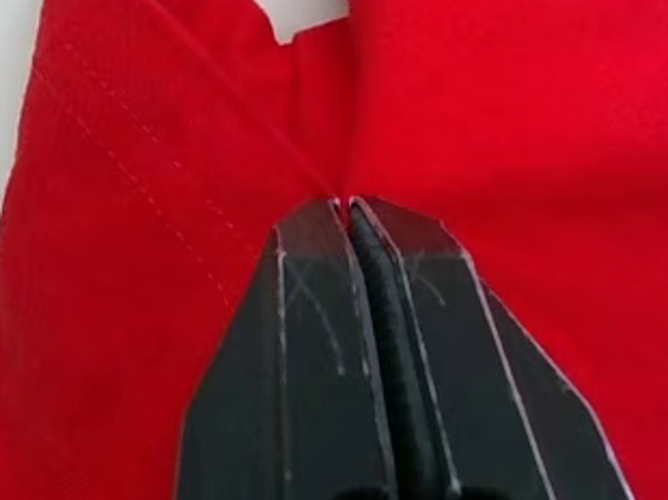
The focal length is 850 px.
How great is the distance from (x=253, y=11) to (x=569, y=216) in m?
0.06

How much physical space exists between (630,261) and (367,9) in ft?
0.15

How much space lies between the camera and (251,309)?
69 millimetres

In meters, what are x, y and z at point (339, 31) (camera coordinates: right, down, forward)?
(0.001, -0.031, 0.120)

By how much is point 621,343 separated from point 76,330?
0.07 metres

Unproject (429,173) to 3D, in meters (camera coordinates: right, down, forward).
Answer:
(0.012, -0.010, 0.105)

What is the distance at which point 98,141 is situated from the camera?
0.369 feet

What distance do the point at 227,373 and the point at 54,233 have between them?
5.3 centimetres

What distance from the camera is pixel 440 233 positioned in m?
0.08

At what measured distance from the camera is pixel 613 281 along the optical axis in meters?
0.11

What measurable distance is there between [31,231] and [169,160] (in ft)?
0.07

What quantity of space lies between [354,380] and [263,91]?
5.7 centimetres

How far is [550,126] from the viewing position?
0.11 meters

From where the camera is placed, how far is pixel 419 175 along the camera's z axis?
0.10m

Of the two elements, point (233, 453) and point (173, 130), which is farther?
point (173, 130)

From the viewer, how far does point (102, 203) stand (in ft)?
0.36

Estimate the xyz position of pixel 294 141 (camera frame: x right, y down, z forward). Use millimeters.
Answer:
(-5, -14, 108)

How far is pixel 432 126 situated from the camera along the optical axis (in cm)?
10.7

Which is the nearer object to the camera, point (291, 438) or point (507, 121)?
point (291, 438)

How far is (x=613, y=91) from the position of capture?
0.11 metres
